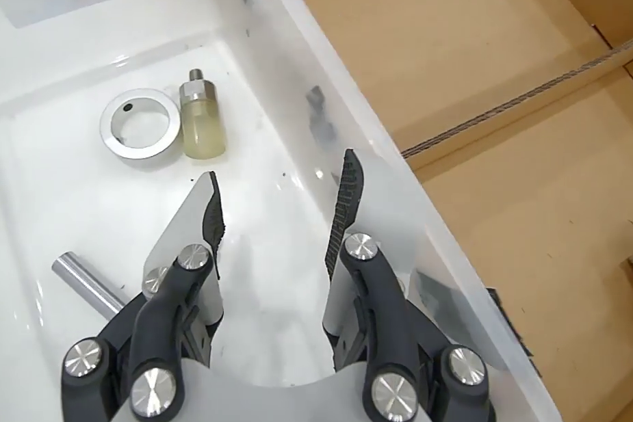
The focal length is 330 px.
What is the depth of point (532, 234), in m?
0.224
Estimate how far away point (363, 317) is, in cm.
7.8
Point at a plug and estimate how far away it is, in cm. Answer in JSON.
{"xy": [202, 124], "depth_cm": 20.2}
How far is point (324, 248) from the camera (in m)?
0.204
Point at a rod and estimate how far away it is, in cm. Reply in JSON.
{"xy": [87, 282], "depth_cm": 17.9}
